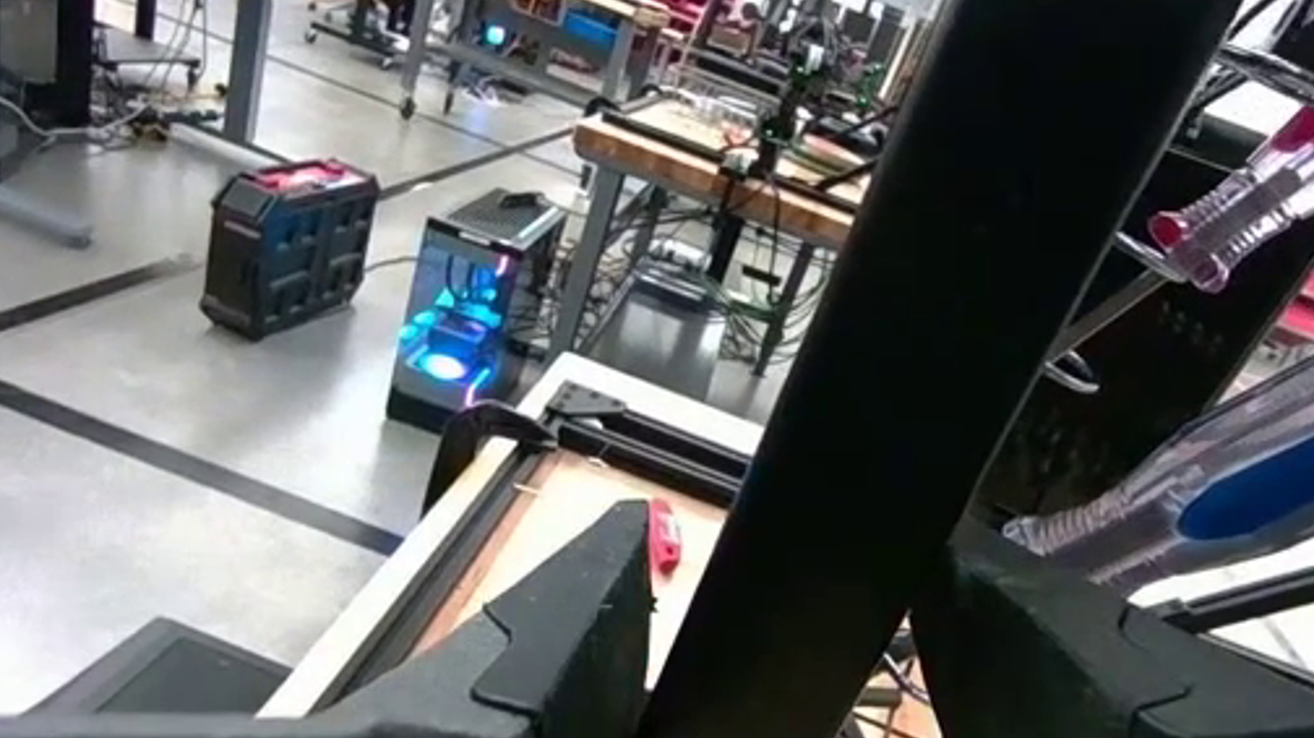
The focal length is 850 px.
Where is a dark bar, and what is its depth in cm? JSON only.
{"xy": [1088, 11], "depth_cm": 7.2}
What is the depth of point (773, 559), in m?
0.092
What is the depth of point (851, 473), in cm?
8.8
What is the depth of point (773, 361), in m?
2.812
